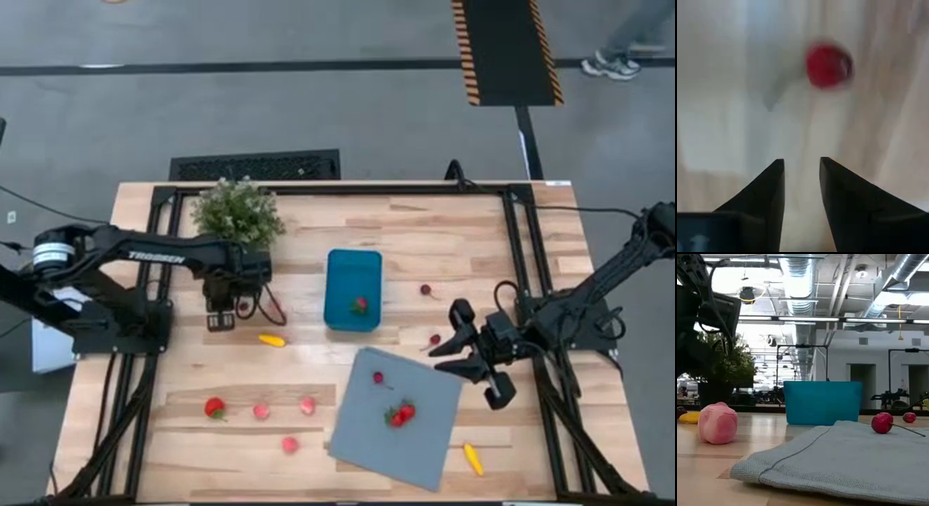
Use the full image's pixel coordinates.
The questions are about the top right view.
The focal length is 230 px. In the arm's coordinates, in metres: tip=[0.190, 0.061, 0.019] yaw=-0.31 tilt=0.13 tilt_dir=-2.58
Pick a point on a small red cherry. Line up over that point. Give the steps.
Small red cherry: at (828, 66)
Going straight down, the gripper lands at: (801, 133)
Error right in the picture ≈ 0.014 m
Error up in the picture ≈ 0.041 m
Picture right, in the arm's axes = (cos(yaw), sin(yaw)) = (cos(-0.31), sin(-0.31)) = (0.952, -0.305)
Picture up, in the arm's axes = (-sin(yaw), cos(yaw)) = (0.305, 0.952)
Move = error right · picture right + error up · picture up = 0.014 · (0.952, -0.305) + 0.041 · (0.305, 0.952) = (0.026, 0.035) m
New position = tip + move = (0.190, 0.061) + (0.026, 0.035) = (0.216, 0.096) m
Distance to move = √(0.026² + 0.035²) = 0.044 m
Lined up before moving (within 0.02 m)? 0.044 ≥ 0.02, so no
